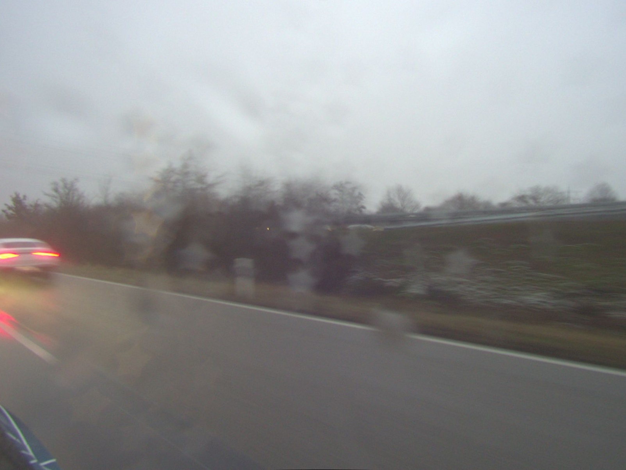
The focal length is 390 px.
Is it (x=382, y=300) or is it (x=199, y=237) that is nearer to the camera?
(x=382, y=300)

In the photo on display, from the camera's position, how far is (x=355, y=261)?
2025 centimetres

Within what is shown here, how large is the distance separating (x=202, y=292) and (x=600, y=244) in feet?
44.4

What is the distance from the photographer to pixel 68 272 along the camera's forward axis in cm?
1230

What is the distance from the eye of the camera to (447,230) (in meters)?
18.9

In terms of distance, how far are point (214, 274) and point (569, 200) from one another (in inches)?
631

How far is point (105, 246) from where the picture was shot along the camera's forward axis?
2711 centimetres

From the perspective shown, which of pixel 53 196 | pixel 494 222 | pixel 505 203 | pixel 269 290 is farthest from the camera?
pixel 53 196

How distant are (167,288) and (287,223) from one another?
6397 mm

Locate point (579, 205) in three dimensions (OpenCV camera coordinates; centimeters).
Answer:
(1176, -126, 1683)

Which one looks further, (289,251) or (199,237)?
(199,237)

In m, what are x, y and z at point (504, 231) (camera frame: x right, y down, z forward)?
(8.29, -0.14, 16.59)

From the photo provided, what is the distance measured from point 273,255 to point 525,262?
31.8ft

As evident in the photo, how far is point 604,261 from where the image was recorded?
42.0 feet

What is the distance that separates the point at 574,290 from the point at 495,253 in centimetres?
359

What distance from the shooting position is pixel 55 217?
3938 cm

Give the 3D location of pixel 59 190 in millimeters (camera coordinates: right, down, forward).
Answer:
(-27886, -4806, 43950)

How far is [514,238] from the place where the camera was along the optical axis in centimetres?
1588

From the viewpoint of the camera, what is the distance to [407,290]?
16.4 meters

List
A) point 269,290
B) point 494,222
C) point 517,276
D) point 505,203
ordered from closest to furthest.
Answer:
1. point 269,290
2. point 517,276
3. point 494,222
4. point 505,203

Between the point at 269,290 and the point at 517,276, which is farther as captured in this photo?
the point at 517,276

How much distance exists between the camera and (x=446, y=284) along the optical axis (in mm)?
15621

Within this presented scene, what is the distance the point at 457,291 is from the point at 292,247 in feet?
23.5
